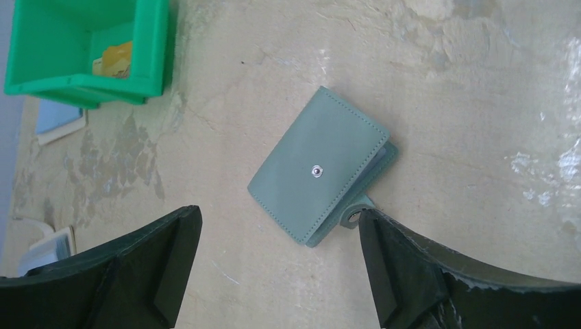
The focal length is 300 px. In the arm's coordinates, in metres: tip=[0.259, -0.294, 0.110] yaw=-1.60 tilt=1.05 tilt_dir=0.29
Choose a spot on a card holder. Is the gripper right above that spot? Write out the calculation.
Card holder: pixel (334, 152)
Where the gripper would land: (331, 211)
Error right in the image ≈ 0.004 m
Error up in the image ≈ 0.042 m
Image right, in the arm's axes = (cos(yaw), sin(yaw)) = (cos(-1.60), sin(-1.60)) = (-0.029, -1.000)
Image up, in the arm's axes = (-sin(yaw), cos(yaw)) = (1.000, -0.029)
Move = error right × image right + error up × image up = 0.004 × (-0.029, -1.000) + 0.042 × (1.000, -0.029) = (0.042, -0.005) m
Target = tip + move = (0.259, -0.294) + (0.042, -0.005) = (0.301, -0.299) m
Distance to move = √(0.042² + (-0.005)²) = 0.042 m
Lined up (within 0.02 m)? 0.042 ≥ 0.02, so no
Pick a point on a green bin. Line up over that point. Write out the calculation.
Green bin: pixel (65, 30)
Where the gripper would land: (331, 211)
Error right in the image ≈ -0.341 m
Error up in the image ≈ 0.218 m
Image right, in the arm's axes = (cos(yaw), sin(yaw)) = (cos(-1.60), sin(-1.60)) = (-0.029, -1.000)
Image up, in the arm's axes = (-sin(yaw), cos(yaw)) = (1.000, -0.029)
Move = error right × image right + error up × image up = -0.341 × (-0.029, -1.000) + 0.218 × (1.000, -0.029) = (0.228, 0.335) m
Target = tip + move = (0.259, -0.294) + (0.228, 0.335) = (0.487, 0.041) m
Distance to move = √(0.228² + 0.335²) = 0.405 m
Already lined up (within 0.02 m)? 0.405 ≥ 0.02, so no
